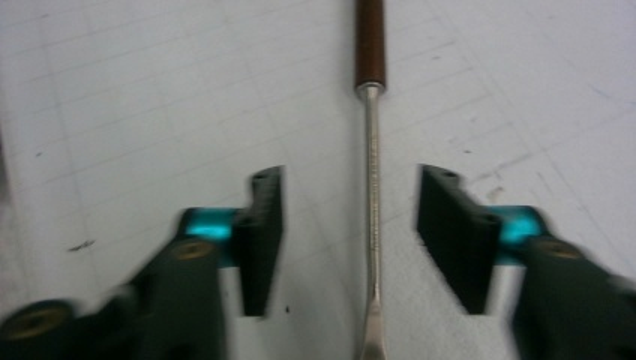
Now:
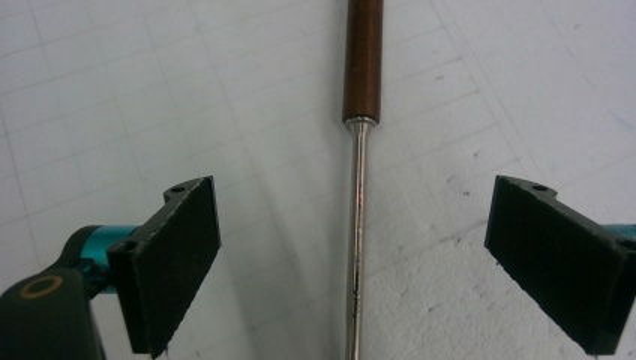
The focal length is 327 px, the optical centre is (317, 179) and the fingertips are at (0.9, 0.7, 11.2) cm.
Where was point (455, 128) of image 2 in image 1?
[453, 98]
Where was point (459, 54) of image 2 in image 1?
[452, 39]
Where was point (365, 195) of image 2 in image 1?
[377, 153]
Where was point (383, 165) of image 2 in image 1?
[392, 128]
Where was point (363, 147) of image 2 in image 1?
[374, 110]
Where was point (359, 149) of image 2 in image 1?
[370, 111]
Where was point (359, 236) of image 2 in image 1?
[373, 189]
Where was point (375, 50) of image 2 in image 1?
[380, 30]
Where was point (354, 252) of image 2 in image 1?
[370, 202]
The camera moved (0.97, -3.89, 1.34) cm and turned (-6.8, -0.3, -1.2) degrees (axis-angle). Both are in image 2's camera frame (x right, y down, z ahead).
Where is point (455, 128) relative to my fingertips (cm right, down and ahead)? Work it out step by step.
Same point in image 1: (453, 98)
Lens distortion: small
Without the rotation = (453, 98) rotated by (6.8, 0.3, 1.2) degrees = (462, 58)
Shift in y = 58 - 128 = -70 px
Pixels from centre = 58 - 179 = -121 px
Depth = (focal length * move down - pixels from centre * move ahead) / shift = (327 * (-3.89) - (-121) * 1.34) / (-70) = (-1272.03 - (-162.14)) / (-70) = -1109.89 / (-70) = 15.9 cm
Right of the camera = (x - centre x) * depth / focal length = (455 - 317) * 15.9 / 327 = 6.7 cm
Down from the camera = (y - centre y) * depth / focal length = (128 - 179) * 15.9 / 327 = -2.5 cm
Offset = (right, down, depth) - fingertips = (6.7, -2.5, 15.9) - (0.9, 0.7, 11.2) = (5.8, -3.2, 4.7) cm
Between the fingers? no
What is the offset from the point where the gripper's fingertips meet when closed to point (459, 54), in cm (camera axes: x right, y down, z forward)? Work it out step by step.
Same point in image 1: (452, 39)
Lens distortion: small
Without the rotation = (452, 39) rotated by (6.8, 0.3, 1.2) degrees = (466, -7)
Shift in y = -7 - 54 = -61 px
Pixels from centre = -7 - 179 = -186 px
Depth = (focal length * move down - pixels from centre * move ahead) / shift = (327 * (-3.89) - (-186) * 1.34) / (-61) = (-1272.03 - (-249.24)) / (-61) = -1022.79 / (-61) = 16.8 cm
Right of the camera = (x - centre x) * depth / focal length = (459 - 317) * 16.8 / 327 = 7.3 cm
Down from the camera = (y - centre y) * depth / focal length = (54 - 179) * 16.8 / 327 = -6.4 cm
Offset = (right, down, depth) - fingertips = (7.3, -6.4, 16.8) - (0.9, 0.7, 11.2) = (6.4, -7.1, 5.6) cm
Between the fingers? no
